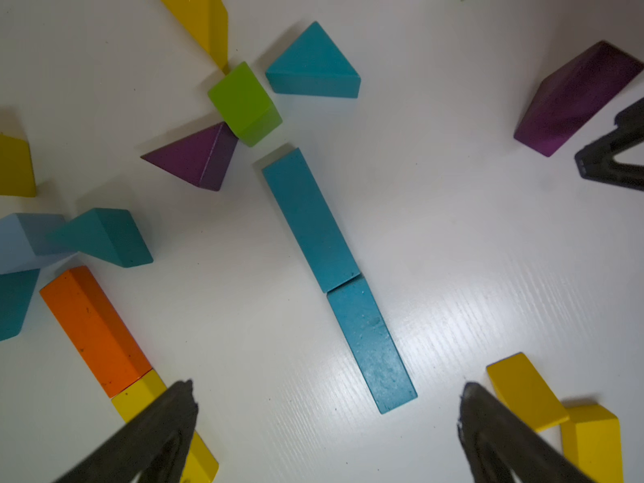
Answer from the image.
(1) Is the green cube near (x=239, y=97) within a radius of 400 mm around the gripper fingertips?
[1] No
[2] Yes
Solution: [2]
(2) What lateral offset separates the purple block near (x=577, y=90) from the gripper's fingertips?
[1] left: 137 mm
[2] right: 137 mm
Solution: [2]
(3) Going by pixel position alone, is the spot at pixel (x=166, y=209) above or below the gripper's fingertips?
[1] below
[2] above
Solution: [2]
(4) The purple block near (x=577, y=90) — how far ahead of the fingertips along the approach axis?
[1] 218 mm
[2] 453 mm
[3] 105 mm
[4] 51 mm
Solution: [3]
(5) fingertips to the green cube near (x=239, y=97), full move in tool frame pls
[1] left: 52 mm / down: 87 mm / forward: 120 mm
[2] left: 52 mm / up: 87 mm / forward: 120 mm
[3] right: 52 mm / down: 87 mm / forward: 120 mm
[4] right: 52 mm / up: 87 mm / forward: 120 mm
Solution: [2]
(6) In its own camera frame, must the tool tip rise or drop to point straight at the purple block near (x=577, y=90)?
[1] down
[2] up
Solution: [2]
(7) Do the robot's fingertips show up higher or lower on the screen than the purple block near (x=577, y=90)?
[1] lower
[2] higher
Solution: [1]
